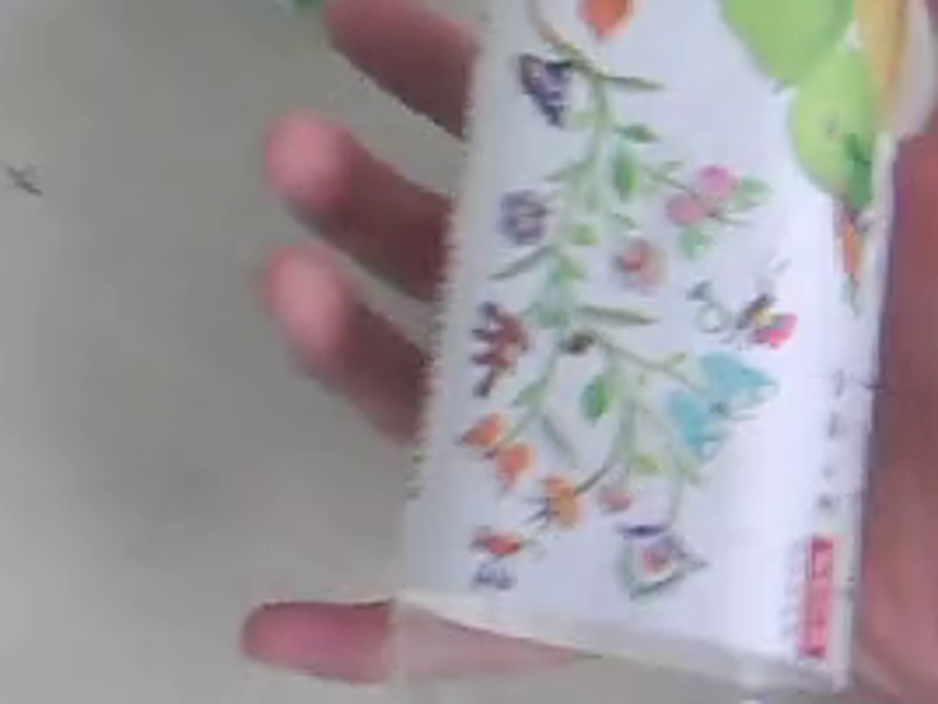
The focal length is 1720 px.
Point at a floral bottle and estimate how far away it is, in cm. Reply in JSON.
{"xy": [649, 306], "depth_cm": 20.6}
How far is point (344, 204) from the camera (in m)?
0.27
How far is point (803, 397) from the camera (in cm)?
20.5
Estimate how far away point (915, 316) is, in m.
0.24
